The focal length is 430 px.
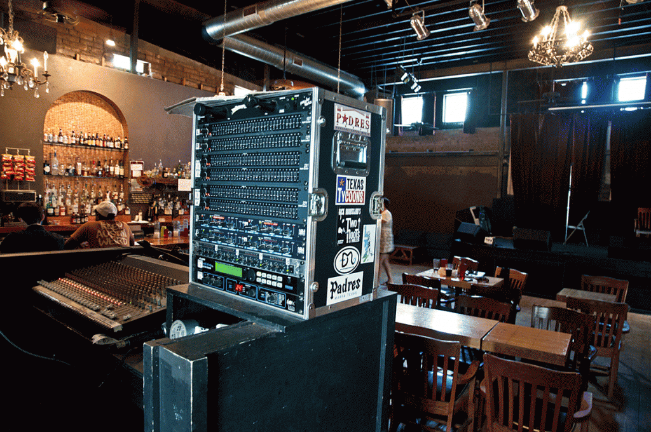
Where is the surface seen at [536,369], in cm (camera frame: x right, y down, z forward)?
(100, 73, 201)

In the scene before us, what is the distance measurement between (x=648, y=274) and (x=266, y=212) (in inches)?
294

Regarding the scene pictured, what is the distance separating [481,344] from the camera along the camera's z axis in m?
2.72

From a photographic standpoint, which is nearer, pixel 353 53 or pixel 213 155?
pixel 213 155

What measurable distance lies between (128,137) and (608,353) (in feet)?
22.1

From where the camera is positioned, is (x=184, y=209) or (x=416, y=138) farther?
(x=416, y=138)

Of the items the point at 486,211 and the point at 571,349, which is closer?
the point at 571,349

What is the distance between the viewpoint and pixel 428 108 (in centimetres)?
1085

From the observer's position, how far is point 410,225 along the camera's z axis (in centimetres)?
1149

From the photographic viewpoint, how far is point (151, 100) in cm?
689

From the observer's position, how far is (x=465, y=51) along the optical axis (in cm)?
880

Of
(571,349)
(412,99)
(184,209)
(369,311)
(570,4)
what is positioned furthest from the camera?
(412,99)

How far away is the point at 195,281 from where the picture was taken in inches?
61.9

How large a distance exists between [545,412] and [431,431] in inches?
30.3

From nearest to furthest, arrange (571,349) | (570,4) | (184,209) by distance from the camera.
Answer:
(571,349) < (570,4) < (184,209)

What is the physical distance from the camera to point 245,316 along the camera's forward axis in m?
1.27

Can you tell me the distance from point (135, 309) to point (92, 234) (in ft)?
9.25

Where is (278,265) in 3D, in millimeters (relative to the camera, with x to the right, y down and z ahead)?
(-146, 152, 1313)

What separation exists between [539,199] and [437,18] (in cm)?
477

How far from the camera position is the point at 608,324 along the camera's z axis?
3.91 meters

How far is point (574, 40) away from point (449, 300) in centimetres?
350

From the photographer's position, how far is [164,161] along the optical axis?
7.25 m

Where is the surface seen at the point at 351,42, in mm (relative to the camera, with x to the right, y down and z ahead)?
(503, -3312, 8102)
